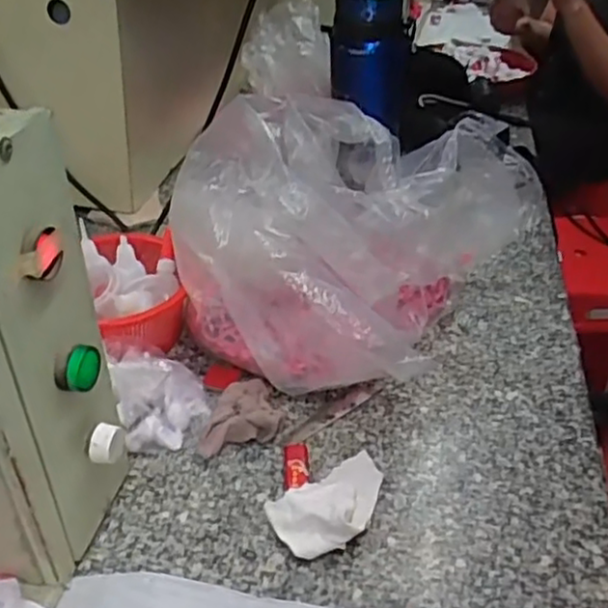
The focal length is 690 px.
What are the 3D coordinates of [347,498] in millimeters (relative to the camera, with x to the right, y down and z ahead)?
(30, 134, 477)

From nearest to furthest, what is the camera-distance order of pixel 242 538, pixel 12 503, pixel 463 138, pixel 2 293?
1. pixel 2 293
2. pixel 12 503
3. pixel 242 538
4. pixel 463 138

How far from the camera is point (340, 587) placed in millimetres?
453

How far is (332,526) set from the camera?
470 millimetres

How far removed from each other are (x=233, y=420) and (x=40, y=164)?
0.261m

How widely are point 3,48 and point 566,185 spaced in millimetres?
1002

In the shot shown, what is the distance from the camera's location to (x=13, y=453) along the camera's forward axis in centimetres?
37.1

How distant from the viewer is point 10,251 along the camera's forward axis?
34.5cm

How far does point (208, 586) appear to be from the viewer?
438 millimetres

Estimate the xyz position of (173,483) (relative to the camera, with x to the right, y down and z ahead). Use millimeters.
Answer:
(-98, 135, 523)

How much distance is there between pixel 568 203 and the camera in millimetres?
1372

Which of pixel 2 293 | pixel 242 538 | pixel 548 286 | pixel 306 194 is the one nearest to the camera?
pixel 2 293

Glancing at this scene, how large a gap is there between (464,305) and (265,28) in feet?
2.003

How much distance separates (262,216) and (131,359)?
164mm

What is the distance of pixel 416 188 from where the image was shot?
57.3 centimetres

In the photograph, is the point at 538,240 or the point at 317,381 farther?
the point at 538,240

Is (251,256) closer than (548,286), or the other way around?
(251,256)

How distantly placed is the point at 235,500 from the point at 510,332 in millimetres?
321

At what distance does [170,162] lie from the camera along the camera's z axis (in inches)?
39.59

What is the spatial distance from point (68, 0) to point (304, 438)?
0.524m

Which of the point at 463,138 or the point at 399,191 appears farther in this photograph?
the point at 463,138

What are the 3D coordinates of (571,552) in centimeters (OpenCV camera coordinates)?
(18.3, 17.0, 47.3)

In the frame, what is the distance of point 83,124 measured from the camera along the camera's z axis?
849mm
